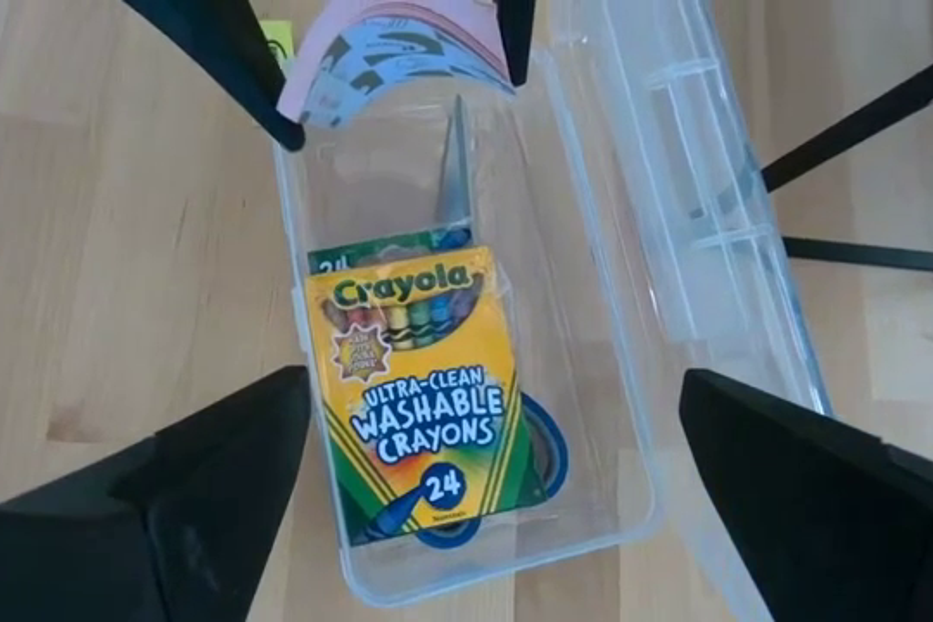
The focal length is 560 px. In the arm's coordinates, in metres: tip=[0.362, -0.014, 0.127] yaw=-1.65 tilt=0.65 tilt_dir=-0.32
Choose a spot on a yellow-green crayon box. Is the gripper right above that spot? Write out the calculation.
Yellow-green crayon box: pixel (413, 389)
Spot straight below the gripper: (420, 430)
Offset right in the picture: about -0.002 m
Offset up in the picture: about 0.015 m
Picture right, in the arm's axes = (cos(yaw), sin(yaw)) = (cos(-1.65), sin(-1.65)) = (-0.079, -0.997)
Picture up, in the arm's axes = (-sin(yaw), cos(yaw)) = (0.997, -0.079)
Move = offset right * picture right + offset up * picture up = -0.002 * (-0.079, -0.997) + 0.015 * (0.997, -0.079) = (0.015, 0.001) m
Goal = tip + move = (0.362, -0.014) + (0.015, 0.001) = (0.377, -0.013) m
Length of the move = sqrt(0.015^2 + 0.001^2) = 0.015 m
Lined up (within 0.02 m)? 0.015 < 0.02, so yes
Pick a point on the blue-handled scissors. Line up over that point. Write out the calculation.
Blue-handled scissors: pixel (455, 158)
Spot straight below the gripper: (420, 430)
Offset right in the picture: about 0.021 m
Offset up in the picture: about 0.130 m
Picture right, in the arm's axes = (cos(yaw), sin(yaw)) = (cos(-1.65), sin(-1.65)) = (-0.079, -0.997)
Picture up, in the arm's axes = (-sin(yaw), cos(yaw)) = (0.997, -0.079)
Move = offset right * picture right + offset up * picture up = 0.021 * (-0.079, -0.997) + 0.130 * (0.997, -0.079) = (0.128, -0.031) m
Goal = tip + move = (0.362, -0.014) + (0.128, -0.031) = (0.490, -0.045) m
Length of the move = sqrt(0.128^2 + (-0.031)^2) = 0.132 m
Already lined up (within 0.02 m)? 0.132 >= 0.02, so no
